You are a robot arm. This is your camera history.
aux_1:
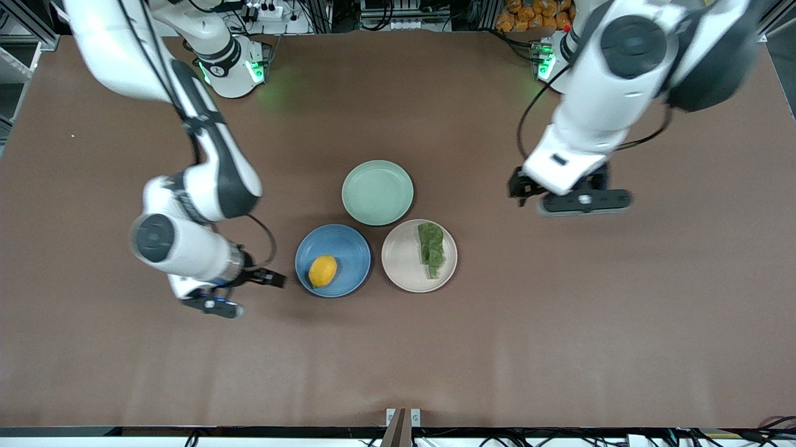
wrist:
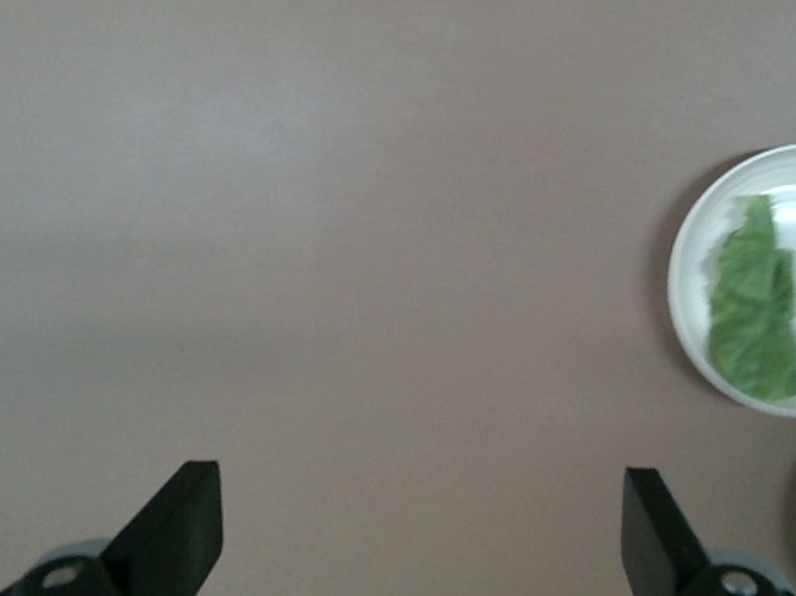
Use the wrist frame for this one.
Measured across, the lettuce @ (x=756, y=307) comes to 5.7 centimeters.
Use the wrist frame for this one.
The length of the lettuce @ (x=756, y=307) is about 14.2 centimeters.
